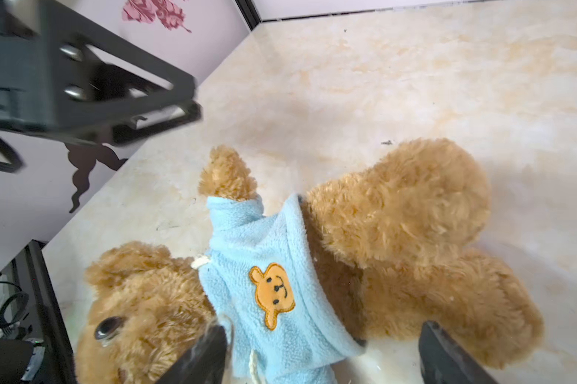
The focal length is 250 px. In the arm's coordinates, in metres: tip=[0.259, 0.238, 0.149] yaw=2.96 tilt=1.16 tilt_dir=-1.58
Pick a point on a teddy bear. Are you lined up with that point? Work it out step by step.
Teddy bear: pixel (385, 228)
Where the gripper would land if lowered straight down: (381, 368)
Error right in the image ≈ 0.030 m
Error up in the image ≈ 0.048 m
Image right, in the arm's axes = (cos(yaw), sin(yaw)) = (cos(2.96), sin(2.96)) = (-0.984, 0.181)
Image up, in the arm's axes = (-sin(yaw), cos(yaw)) = (-0.181, -0.984)
Move = error right · image right + error up · image up = 0.030 · (-0.984, 0.181) + 0.048 · (-0.181, -0.984) = (-0.038, -0.042) m
Target = tip + move = (0.259, 0.238) + (-0.038, -0.042) = (0.221, 0.196) m
Length of the move = √((-0.038)² + (-0.042)²) = 0.057 m
Lined up (within 0.02 m)? 0.057 ≥ 0.02, so no
